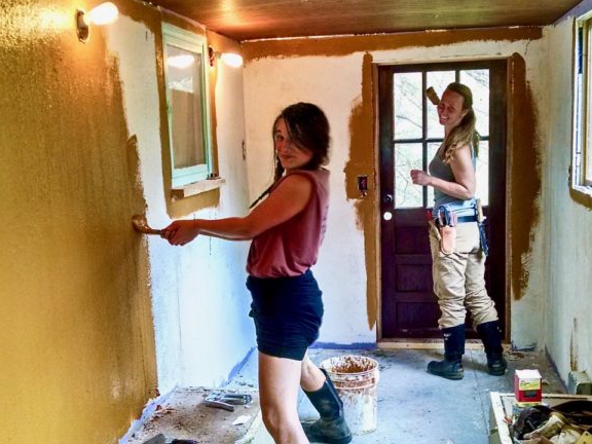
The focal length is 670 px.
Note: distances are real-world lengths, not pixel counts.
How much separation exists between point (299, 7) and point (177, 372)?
1.77 m

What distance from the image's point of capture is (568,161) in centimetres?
342

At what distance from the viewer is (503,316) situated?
13.8ft

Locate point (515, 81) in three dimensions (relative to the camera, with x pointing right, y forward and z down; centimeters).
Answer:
(131, 390, -83)

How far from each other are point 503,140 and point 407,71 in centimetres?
73

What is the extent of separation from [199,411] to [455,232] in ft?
5.53

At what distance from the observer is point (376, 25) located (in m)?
3.74

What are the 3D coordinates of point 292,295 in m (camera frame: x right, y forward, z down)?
(-0.01, 2.34, 0.26)

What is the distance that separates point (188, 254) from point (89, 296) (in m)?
0.99

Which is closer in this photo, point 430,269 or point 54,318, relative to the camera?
point 54,318

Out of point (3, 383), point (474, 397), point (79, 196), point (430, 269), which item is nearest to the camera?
point (3, 383)

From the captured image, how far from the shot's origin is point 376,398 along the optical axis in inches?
130

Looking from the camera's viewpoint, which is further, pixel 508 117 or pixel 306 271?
pixel 508 117

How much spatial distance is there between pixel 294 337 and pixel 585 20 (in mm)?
2131

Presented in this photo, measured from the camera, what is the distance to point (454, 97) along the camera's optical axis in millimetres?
3514

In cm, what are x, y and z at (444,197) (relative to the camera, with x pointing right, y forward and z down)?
(82, 362, -13)

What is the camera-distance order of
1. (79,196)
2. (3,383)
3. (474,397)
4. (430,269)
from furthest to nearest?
(430,269)
(474,397)
(79,196)
(3,383)

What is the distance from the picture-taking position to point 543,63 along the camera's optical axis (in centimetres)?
387

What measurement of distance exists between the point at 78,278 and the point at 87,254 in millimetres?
96

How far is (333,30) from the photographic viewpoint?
3909 mm

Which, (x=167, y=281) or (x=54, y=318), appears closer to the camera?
(x=54, y=318)

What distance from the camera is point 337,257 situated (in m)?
4.30

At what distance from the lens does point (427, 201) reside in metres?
4.19
